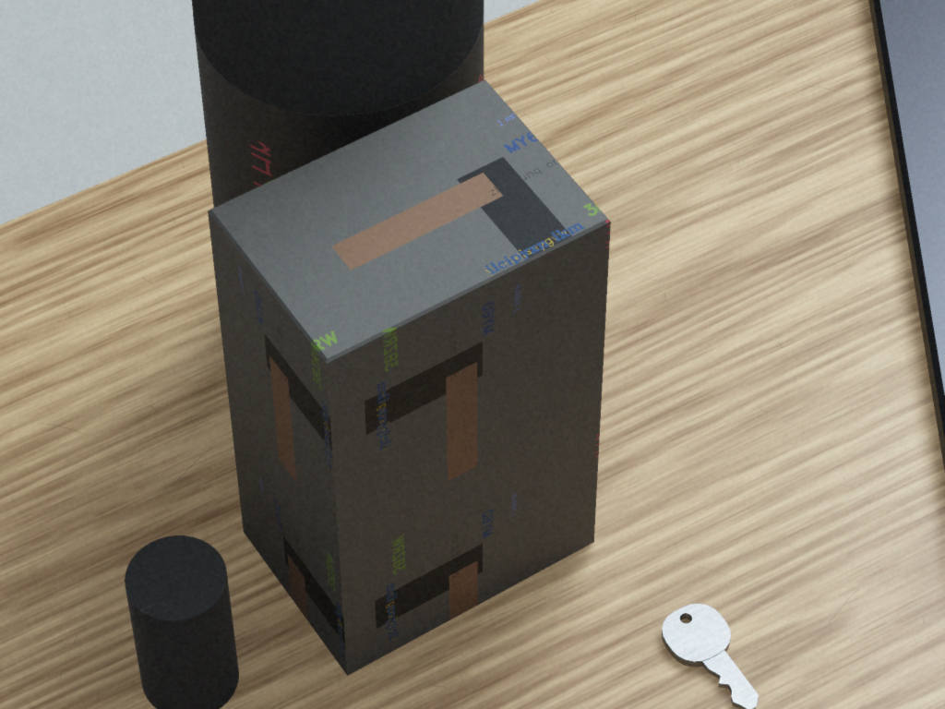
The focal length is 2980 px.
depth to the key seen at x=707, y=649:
93.8 centimetres.
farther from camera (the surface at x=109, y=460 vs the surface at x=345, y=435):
The surface at x=109, y=460.
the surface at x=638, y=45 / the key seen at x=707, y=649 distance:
26.7 centimetres.
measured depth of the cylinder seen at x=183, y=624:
88.5 centimetres.
